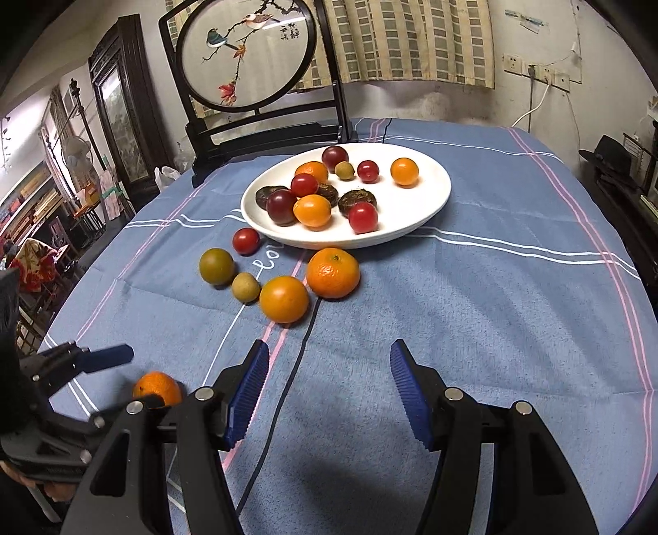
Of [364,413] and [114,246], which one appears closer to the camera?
[364,413]

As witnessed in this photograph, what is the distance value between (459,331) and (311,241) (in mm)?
139

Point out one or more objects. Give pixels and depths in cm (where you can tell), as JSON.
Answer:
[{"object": "small green fruit", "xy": [246, 286], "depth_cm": 21.4}, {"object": "black cable", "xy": [304, 342]}, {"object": "dark chair", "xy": [262, 131], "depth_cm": 44.9}, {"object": "white plate", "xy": [432, 180], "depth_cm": 28.7}, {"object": "mandarin", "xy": [333, 272], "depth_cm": 19.5}, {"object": "red tomato", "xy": [246, 240], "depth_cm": 26.1}]

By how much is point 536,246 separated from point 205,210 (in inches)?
18.54

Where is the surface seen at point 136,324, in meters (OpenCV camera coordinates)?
(-0.227, 0.051, 0.230)

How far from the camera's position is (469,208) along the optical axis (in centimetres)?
26.6

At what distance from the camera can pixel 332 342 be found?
18.4 cm

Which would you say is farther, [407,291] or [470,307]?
[407,291]

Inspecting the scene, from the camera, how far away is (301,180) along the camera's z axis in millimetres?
258

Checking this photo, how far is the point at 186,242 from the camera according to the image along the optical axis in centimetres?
32.2

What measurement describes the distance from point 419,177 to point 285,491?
36.0 centimetres

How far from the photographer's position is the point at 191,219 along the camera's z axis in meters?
0.367

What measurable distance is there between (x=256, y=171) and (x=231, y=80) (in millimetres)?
211

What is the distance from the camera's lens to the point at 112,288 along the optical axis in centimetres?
28.8

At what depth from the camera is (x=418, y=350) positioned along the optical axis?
165 millimetres

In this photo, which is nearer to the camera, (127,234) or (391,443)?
(391,443)

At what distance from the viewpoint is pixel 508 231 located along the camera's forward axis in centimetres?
22.6

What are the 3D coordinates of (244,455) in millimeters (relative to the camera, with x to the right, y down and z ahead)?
(-57, 116, 131)
